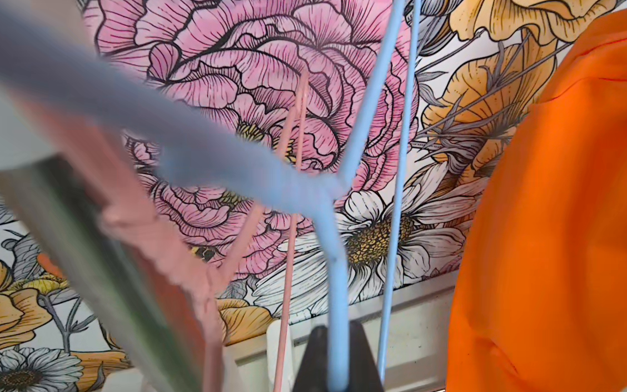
From this vantage point, how far off is pixel (382,153)?
A) 398 mm
B) 854 mm
C) 1833 mm
D) 3935 mm

A

For this image, determine the depth of pixel (567,18).
A) 340 mm
B) 166 mm
C) 238 mm

A

Work out how far pixel (525,361) is from the camera's viewpoint.
A) 635 mm
B) 409 mm
C) 985 mm
D) 1527 mm

B

For the log: distance between pixel (590,138) and pixel (406,94)?
A) 93 mm
B) 150 mm

B

